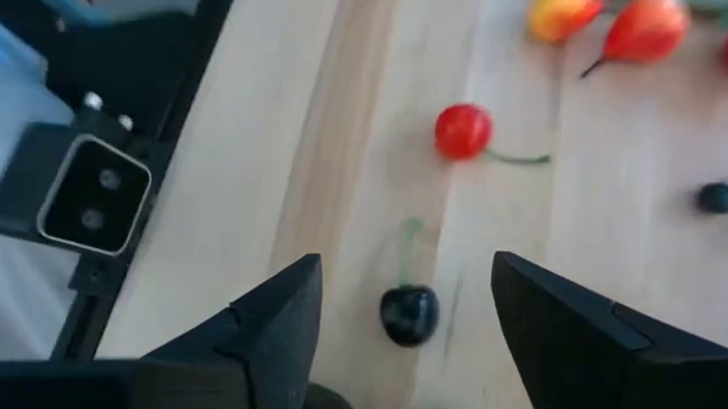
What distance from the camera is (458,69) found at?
210 millimetres

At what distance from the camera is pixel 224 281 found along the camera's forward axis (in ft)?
0.62

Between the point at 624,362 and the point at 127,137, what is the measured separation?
0.20 m

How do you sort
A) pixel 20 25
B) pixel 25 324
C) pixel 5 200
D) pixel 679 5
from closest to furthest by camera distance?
pixel 5 200 < pixel 679 5 < pixel 25 324 < pixel 20 25

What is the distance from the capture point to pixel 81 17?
61.5 centimetres

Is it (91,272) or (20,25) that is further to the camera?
(20,25)

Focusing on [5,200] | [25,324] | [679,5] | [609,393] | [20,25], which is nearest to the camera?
[609,393]

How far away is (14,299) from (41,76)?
1.587 feet

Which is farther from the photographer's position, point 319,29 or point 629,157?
point 319,29

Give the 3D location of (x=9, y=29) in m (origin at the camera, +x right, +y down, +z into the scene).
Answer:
(-0.515, -0.254, 0.615)

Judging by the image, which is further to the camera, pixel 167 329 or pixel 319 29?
pixel 319 29

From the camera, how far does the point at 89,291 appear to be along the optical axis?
19.4 centimetres

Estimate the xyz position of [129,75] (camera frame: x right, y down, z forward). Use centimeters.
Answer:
(-28.6, -15.8, 51.2)

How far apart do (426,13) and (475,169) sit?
0.09 m

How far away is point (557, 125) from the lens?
0.636 feet

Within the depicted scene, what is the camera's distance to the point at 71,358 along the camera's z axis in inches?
7.40

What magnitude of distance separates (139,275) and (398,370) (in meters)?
0.13

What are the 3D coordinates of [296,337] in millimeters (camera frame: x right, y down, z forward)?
(-13, 26, 81)

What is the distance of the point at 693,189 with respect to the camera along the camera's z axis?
177 mm

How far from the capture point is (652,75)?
0.20 metres

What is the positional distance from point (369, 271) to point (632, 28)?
164 mm

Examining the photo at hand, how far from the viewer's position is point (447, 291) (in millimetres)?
177

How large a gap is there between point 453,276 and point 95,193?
153 mm
